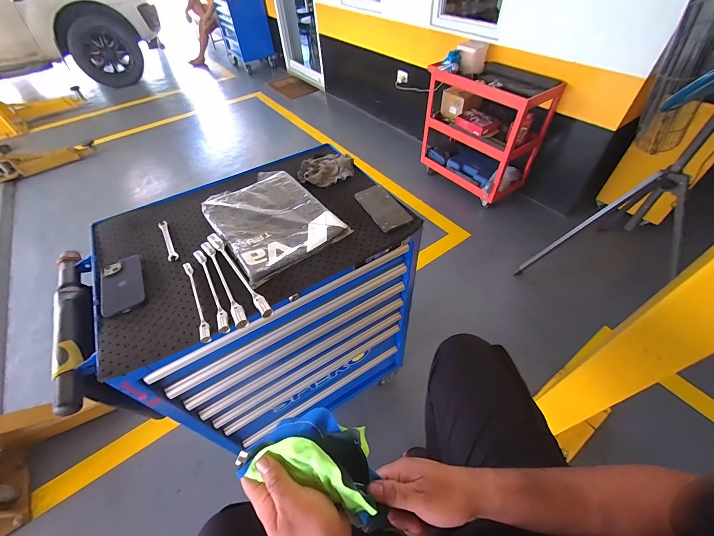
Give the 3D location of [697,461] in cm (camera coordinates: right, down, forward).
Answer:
(130.6, 74.1, 118.4)

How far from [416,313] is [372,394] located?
1.06 metres

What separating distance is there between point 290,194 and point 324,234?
0.579ft

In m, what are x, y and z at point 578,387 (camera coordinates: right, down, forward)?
(1.102, 0.592, 1.532)

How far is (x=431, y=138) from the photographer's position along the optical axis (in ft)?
8.02

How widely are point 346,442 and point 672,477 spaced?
0.36 meters

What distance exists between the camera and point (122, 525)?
3.702 feet

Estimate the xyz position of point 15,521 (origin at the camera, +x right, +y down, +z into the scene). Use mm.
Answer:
(-1311, 970, 1165)

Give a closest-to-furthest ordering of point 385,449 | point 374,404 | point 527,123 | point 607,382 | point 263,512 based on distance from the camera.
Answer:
1. point 263,512
2. point 385,449
3. point 374,404
4. point 607,382
5. point 527,123

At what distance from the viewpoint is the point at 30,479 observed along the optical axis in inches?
48.80

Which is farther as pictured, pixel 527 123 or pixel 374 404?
pixel 527 123

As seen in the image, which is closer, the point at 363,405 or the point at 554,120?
the point at 363,405

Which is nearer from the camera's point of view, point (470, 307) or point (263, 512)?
point (263, 512)

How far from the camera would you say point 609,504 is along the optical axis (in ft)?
1.06

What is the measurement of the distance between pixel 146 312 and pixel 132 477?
1.08 meters

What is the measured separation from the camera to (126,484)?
1196 millimetres

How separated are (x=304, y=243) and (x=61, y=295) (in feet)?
1.72

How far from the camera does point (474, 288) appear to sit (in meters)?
2.05

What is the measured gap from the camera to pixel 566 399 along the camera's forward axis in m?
1.58

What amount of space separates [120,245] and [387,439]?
108.1 cm

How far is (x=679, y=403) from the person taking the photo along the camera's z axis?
125.9 centimetres

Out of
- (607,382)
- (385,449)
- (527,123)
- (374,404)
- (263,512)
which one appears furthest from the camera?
(527,123)

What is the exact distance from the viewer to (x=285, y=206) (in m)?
0.75
